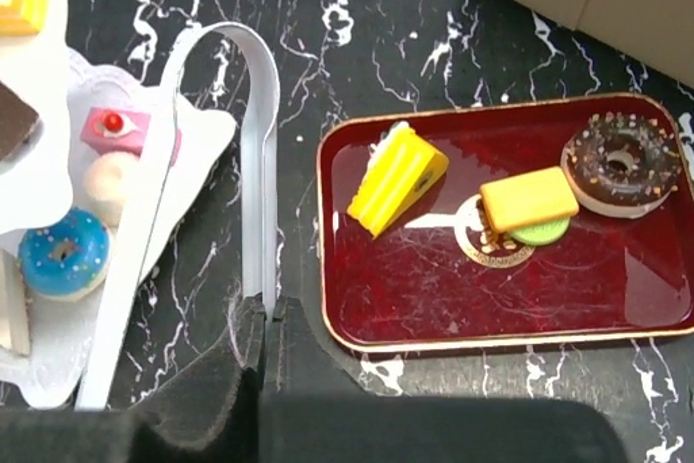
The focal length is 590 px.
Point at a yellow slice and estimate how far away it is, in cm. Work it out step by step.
Position in the image: (529, 199)
Edges: (486, 210), (570, 189)
Size in pixels = sqrt((570 - 486)^2 + (210 - 189)^2) = 87 px
True size: about 5.6 cm
Depth = focal length * true size / size in pixels = 590 * 5.6 / 87 = 38.0 cm
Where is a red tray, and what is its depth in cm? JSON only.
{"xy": [437, 287], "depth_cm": 39.0}
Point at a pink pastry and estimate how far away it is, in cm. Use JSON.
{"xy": [115, 129], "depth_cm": 42.5}
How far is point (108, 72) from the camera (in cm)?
47.7
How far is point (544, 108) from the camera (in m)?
0.409
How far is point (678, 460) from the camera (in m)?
0.334
